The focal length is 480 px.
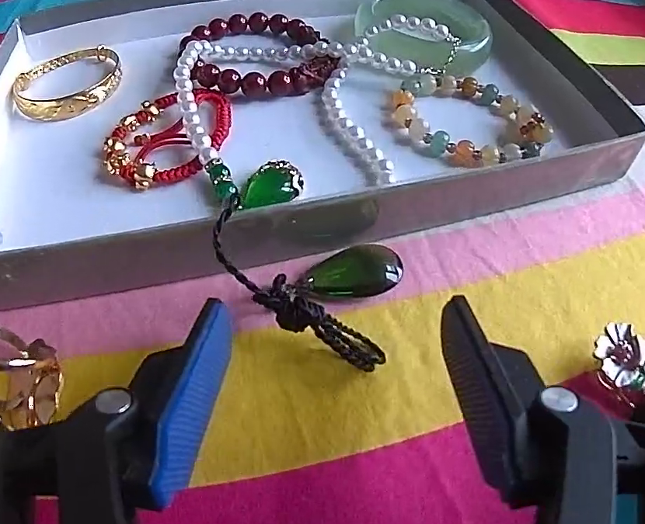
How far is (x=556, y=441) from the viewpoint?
0.236ft

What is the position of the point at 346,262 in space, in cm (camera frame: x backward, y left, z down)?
(-15.9, -0.8, 0.0)

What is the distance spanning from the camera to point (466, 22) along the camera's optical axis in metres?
0.242

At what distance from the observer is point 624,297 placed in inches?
6.42

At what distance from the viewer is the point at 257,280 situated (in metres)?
0.160

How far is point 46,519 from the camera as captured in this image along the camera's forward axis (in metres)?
0.109

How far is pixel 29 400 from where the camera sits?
11.9cm

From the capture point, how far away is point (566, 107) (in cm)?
21.8

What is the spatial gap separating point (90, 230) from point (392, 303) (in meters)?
0.112

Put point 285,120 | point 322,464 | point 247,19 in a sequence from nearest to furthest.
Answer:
point 322,464, point 285,120, point 247,19

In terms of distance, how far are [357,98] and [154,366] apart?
0.166m

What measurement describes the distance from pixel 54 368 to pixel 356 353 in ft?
0.291

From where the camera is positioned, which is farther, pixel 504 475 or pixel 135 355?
pixel 135 355

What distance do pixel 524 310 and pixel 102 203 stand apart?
161 mm

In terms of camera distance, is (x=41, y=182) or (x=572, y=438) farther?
(x=41, y=182)

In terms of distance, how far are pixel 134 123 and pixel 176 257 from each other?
0.261ft

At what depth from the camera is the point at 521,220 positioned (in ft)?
0.600

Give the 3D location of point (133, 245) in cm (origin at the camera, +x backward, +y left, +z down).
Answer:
(-13.3, 5.5, -0.4)

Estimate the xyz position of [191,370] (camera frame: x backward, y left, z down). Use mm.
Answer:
(-94, 26, 23)

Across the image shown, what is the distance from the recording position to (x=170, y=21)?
23.5 centimetres

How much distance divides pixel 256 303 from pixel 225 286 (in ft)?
0.039

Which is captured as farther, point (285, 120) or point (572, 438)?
point (285, 120)

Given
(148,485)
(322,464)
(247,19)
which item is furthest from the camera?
(247,19)
